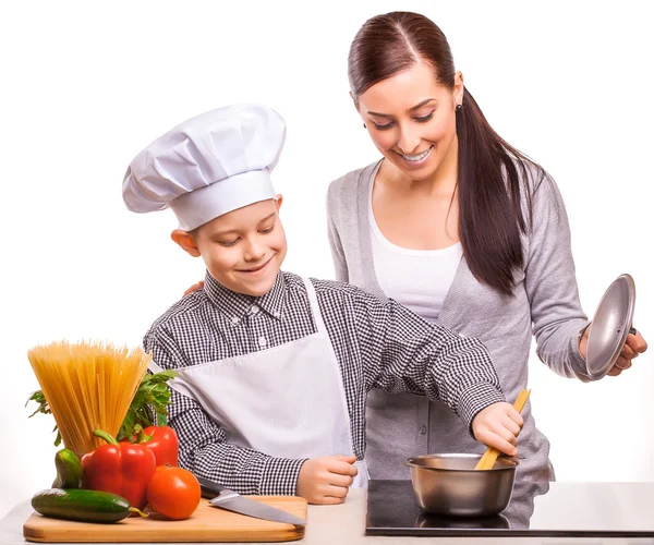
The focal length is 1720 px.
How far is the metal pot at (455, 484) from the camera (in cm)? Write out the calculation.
Endpoints: (410, 480), (515, 479)
True span ≈ 13.6 cm
Span in pixels = √((515 - 410)² + (480 - 479)²) = 105 px
Distance from the camera = focal length × true span / span in pixels = 1720 × 13.6 / 105 = 222.8 cm
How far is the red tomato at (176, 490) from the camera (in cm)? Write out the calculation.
Endpoints: (146, 493), (200, 493)
True span ≈ 7.0 cm
Span in pixels = 200 - 146 = 54 px
Distance from the camera = focal length × true span / span in pixels = 1720 × 7.0 / 54 = 223.0 cm
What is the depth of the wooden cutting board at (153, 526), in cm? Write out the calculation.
Endpoints: (22, 530), (306, 517)
True span ≈ 35.8 cm
Span in pixels = √((306 - 22)² + (530 - 517)²) = 284 px
Distance from the camera = focal length × true span / span in pixels = 1720 × 35.8 / 284 = 216.8 cm
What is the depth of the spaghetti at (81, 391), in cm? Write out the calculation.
Endpoints: (27, 359), (151, 359)
True span ≈ 16.3 cm
Span in pixels = 151 - 27 = 124 px
Distance from the camera = focal length × true span / span in pixels = 1720 × 16.3 / 124 = 226.1 cm
